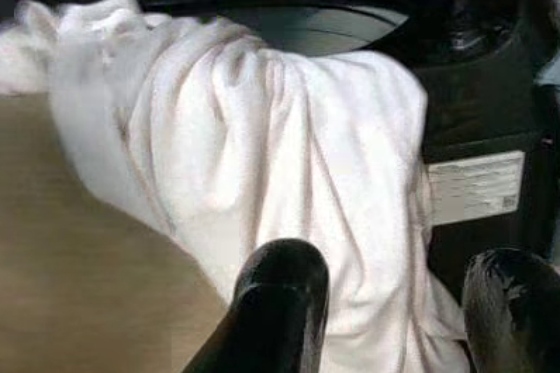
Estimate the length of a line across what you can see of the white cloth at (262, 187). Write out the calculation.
Physical span ≈ 16.1 cm
Endpoints: (197, 263), (377, 54)
Span in pixels = √((377 - 197)² + (263 - 54)²) = 276 px
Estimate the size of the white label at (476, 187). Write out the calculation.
Physical span ≈ 6.0 cm
Endpoints: (432, 194), (521, 181)
Span in pixels = √((521 - 432)² + (194 - 181)²) = 90 px
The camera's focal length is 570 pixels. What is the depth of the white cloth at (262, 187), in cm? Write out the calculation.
Depth = focal length · physical span / span in pixels = 570 · 16.1 / 276 = 33.2 cm
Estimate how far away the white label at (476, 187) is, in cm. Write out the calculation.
Depth = focal length · physical span / span in pixels = 570 · 6.0 / 90 = 38.0 cm
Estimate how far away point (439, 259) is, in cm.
39.5
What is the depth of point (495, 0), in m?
0.370
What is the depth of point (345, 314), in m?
0.335
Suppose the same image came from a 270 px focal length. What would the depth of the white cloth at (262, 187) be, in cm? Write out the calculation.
Depth = focal length · physical span / span in pixels = 270 · 16.1 / 276 = 15.8 cm
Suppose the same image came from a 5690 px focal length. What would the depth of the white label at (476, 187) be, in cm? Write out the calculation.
Depth = focal length · physical span / span in pixels = 5690 · 6.0 / 90 = 379.3 cm
